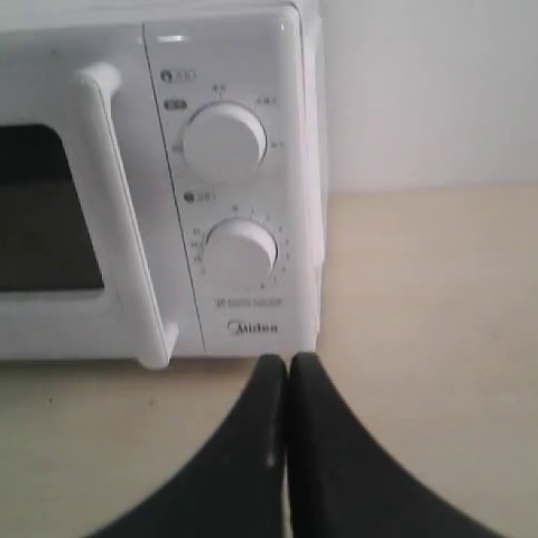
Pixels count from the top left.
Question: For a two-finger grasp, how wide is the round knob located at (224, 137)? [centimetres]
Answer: 4.6 centimetres

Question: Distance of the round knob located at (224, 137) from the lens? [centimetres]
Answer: 30.2 centimetres

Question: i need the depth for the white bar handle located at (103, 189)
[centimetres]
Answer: 30.2 centimetres

